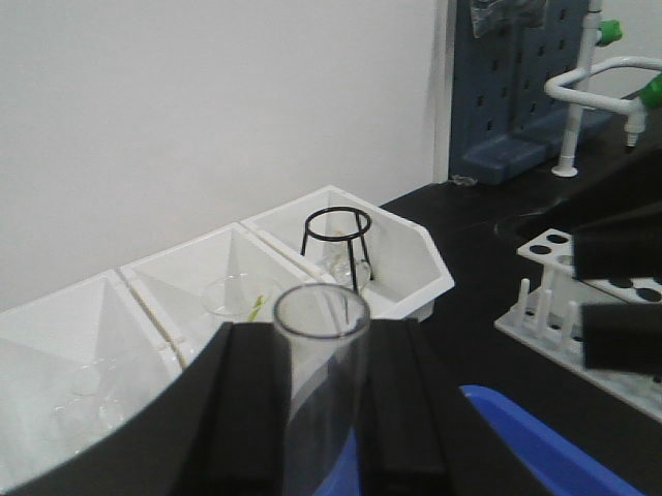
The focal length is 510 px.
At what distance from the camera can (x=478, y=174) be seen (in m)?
0.935

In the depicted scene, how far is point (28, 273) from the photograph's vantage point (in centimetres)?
59.6

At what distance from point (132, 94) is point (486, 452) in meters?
0.606

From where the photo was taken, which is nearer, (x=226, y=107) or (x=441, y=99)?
(x=226, y=107)

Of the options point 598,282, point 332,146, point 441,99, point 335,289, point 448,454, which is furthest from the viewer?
point 441,99

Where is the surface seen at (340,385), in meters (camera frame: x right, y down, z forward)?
(0.004, 0.029, 0.093)

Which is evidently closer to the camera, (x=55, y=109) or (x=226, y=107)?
(x=55, y=109)

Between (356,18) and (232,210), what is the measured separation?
0.337m

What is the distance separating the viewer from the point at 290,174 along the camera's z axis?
30.59 inches

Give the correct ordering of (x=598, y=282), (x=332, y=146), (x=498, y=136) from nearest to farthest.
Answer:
(x=598, y=282)
(x=332, y=146)
(x=498, y=136)

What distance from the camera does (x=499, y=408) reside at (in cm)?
48.5

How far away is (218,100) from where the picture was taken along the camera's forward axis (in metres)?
0.665

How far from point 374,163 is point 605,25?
444mm

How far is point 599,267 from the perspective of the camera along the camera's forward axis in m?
0.225

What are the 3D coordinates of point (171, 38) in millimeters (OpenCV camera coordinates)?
(-174, -222, 604)

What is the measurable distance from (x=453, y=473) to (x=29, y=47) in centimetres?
59.0

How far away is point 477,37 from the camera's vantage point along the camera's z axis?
0.875m

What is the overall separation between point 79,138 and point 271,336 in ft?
1.830

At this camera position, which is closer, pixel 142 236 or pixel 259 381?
pixel 259 381

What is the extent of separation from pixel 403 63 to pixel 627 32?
0.741 m

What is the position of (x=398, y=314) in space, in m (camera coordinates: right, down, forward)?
(0.089, 0.098, 0.562)

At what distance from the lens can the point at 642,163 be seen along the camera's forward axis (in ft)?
3.330

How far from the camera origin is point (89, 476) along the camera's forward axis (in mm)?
64
